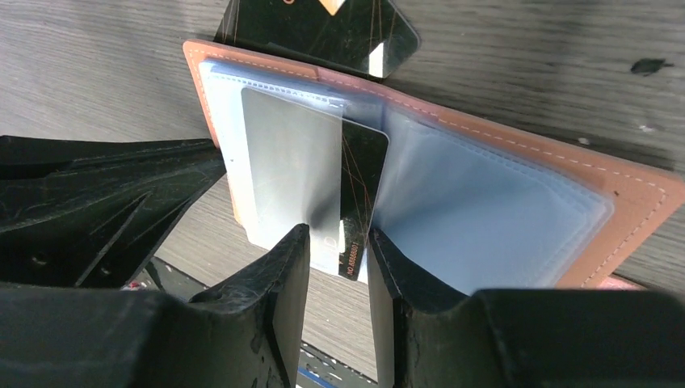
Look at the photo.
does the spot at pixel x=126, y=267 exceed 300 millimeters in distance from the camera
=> No.
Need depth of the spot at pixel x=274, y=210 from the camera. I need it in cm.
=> 16.0 centimeters.
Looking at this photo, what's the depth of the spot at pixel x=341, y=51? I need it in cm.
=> 10.8 centimeters.
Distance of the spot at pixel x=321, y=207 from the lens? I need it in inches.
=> 5.7 inches.
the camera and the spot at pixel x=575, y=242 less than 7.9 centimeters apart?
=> No.
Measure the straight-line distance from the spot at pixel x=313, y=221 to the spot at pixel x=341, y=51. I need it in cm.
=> 7.2 centimeters.
